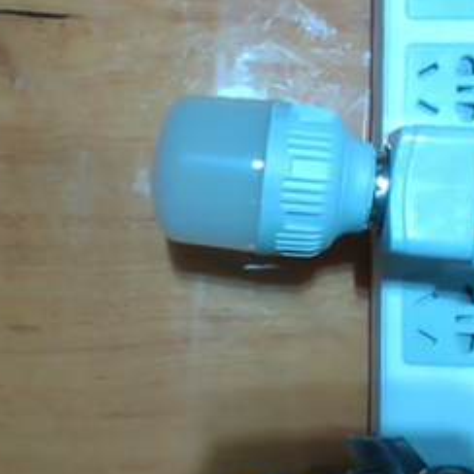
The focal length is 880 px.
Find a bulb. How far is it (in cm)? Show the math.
Position in the image: (263, 168)
Edges: (154, 166), (374, 186)
Apparent size = sqrt((374 - 154)**2 + (186 - 166)**2) = 221 px
Physical size ~ 6.9 cm
Distance = focal length * physical size / apparent size = 880 * 6.9 / 221 = 27.5 cm
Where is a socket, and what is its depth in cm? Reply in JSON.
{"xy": [453, 68], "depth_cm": 31.9}
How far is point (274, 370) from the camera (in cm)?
35.0
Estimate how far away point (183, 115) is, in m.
0.273
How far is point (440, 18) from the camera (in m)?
0.320
